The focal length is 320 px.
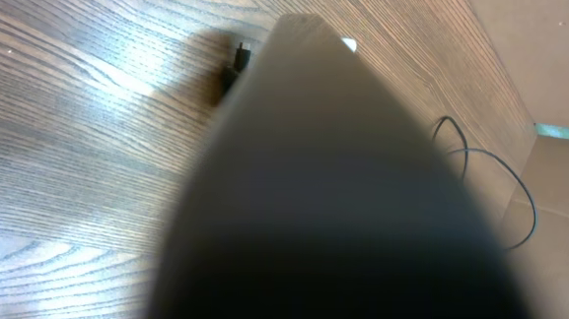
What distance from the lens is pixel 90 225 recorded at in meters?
0.285

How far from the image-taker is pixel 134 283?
324 millimetres

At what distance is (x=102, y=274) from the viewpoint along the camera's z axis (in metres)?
0.301

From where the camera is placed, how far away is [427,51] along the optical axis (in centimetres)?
52.9

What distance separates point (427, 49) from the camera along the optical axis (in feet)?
1.732

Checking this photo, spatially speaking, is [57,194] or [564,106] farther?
[564,106]

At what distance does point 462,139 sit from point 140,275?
2.158ft

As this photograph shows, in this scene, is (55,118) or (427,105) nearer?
(55,118)

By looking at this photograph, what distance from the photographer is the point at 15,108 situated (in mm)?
232

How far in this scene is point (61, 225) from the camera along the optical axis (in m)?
0.270

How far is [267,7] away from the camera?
1.105 feet

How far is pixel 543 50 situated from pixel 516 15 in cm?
12.2

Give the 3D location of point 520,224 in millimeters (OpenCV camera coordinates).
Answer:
(687, 191, 947)

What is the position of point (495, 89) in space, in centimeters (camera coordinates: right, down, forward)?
(46.9, -15.7, 72.0)

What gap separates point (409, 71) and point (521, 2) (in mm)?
230

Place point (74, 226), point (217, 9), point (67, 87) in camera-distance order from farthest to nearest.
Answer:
point (217, 9)
point (74, 226)
point (67, 87)

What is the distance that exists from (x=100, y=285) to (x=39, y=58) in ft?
0.688

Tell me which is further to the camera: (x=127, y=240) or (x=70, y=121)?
(x=127, y=240)

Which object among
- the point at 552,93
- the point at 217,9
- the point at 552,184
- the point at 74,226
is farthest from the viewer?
the point at 552,184

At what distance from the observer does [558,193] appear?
0.907 m

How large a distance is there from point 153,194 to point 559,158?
1.101 m

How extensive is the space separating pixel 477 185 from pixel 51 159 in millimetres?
859

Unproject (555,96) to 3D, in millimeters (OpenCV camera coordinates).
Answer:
(637, -147, 765)
